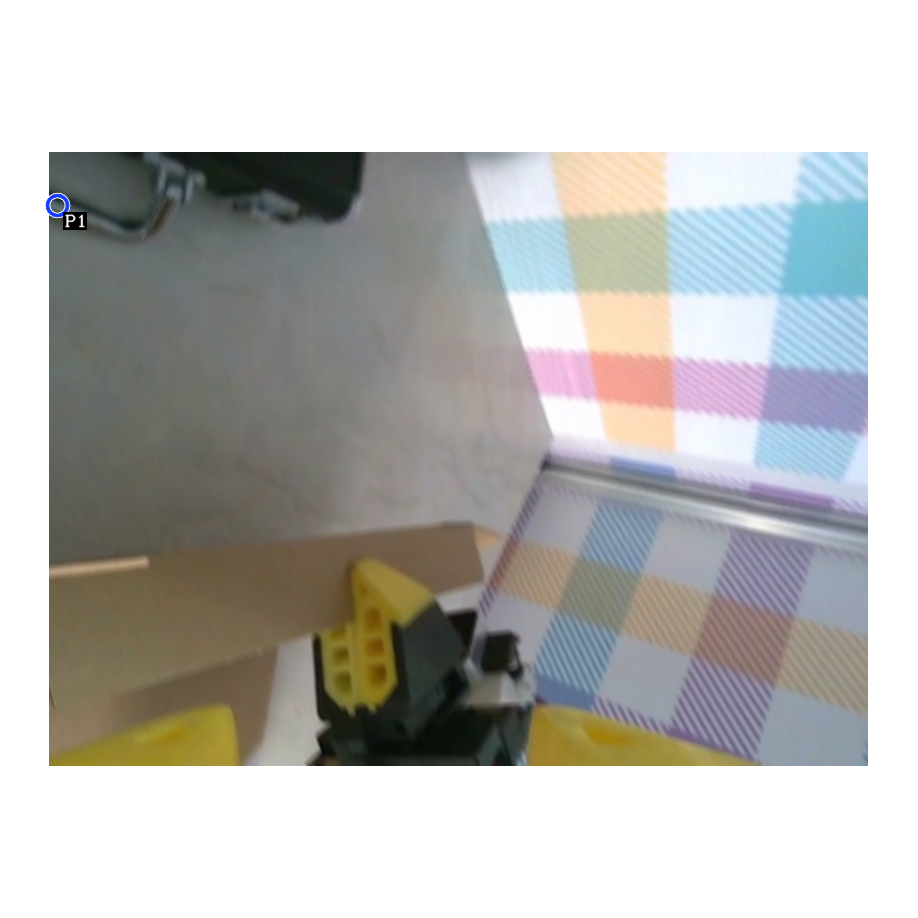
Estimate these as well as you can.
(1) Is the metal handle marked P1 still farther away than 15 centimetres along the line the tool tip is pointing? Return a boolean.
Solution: true
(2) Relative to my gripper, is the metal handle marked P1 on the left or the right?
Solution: left
